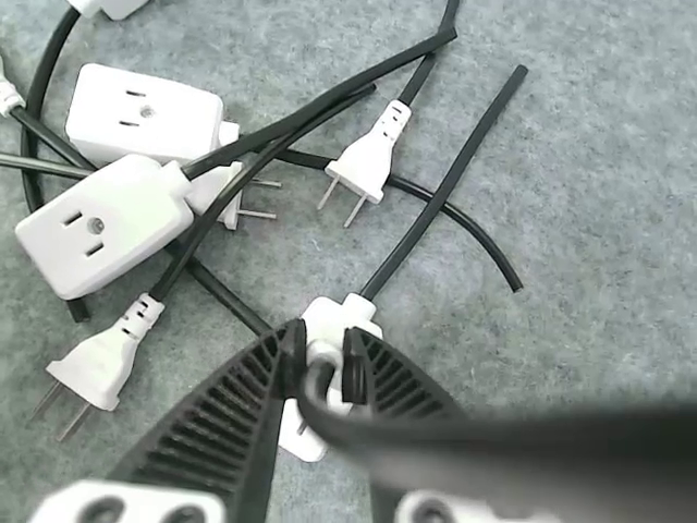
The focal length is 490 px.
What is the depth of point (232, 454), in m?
0.085
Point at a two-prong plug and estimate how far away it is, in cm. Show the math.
Position in the image: (95, 369)
Edges: (83, 342), (119, 391)
Size in the image = sqrt((119 - 83)**2 + (391 - 342)**2) = 61 px
Actual size ~ 2.0 cm
Depth = focal length * actual size / size in the image = 490 * 2.0 / 61 = 16.1 cm
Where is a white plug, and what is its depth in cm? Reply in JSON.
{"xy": [328, 318], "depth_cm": 16.5}
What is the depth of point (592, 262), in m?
0.203
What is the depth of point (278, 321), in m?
0.183
